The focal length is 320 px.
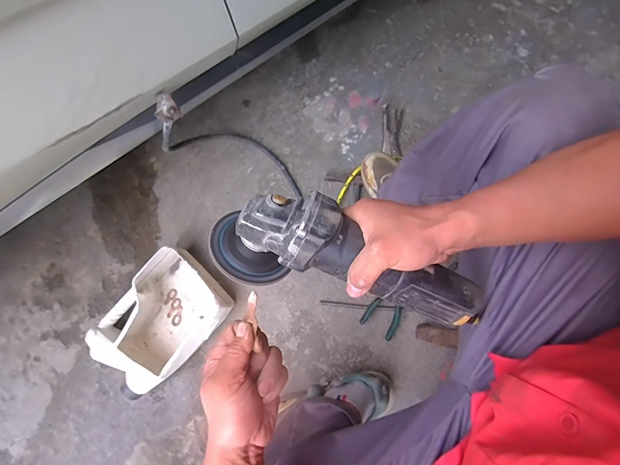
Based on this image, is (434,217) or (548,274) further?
(548,274)

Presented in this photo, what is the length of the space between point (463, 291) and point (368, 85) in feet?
2.289

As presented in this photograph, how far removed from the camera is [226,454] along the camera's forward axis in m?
0.287

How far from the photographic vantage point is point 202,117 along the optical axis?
850 mm

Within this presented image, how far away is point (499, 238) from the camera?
0.919ft

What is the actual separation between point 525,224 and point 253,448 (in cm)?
31.8

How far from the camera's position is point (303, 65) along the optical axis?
2.863ft

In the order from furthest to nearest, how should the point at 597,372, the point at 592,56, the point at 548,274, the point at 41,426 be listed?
the point at 592,56 → the point at 41,426 → the point at 548,274 → the point at 597,372

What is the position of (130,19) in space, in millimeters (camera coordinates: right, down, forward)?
(-474, -564, 851)

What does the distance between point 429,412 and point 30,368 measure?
0.875 metres

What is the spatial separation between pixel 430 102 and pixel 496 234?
2.252 ft

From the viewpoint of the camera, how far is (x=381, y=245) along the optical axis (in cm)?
27.5

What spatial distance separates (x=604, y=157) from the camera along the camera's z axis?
0.247m

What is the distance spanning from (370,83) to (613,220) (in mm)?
718

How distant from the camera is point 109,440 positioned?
0.726 m

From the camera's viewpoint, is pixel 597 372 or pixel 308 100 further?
pixel 308 100

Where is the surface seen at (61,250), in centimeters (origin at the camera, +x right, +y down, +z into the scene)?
(-61.7, 4.4, 81.6)

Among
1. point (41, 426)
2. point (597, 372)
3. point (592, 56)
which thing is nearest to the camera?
point (597, 372)

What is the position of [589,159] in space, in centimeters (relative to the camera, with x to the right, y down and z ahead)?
(23.1, -6.0, 25.4)

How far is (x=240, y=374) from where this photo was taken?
0.300 meters

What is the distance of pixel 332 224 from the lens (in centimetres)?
29.3

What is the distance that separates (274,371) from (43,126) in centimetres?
91.1

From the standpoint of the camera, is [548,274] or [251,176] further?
[251,176]
